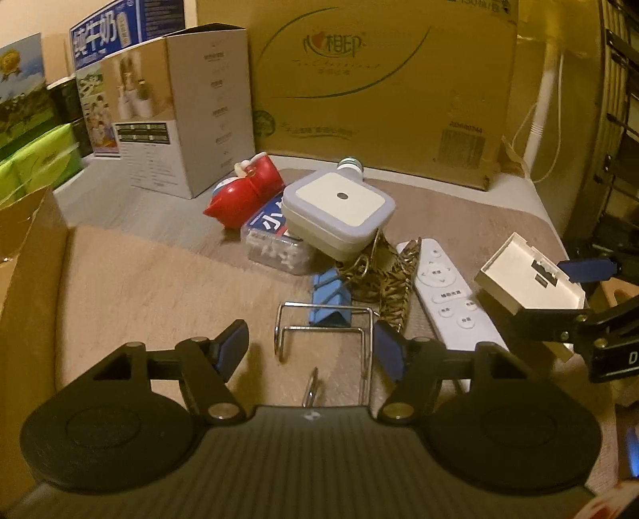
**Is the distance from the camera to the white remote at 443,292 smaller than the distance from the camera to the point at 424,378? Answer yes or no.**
No

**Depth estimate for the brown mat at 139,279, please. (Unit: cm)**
About 21.2cm.

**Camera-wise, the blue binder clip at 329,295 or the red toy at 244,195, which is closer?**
The blue binder clip is nearer the lens.

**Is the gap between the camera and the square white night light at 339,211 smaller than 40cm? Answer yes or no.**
Yes

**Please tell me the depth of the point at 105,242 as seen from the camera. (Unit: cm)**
Its depth is about 24.9cm.

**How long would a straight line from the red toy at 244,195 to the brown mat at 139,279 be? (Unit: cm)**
My estimate is 11.0cm.

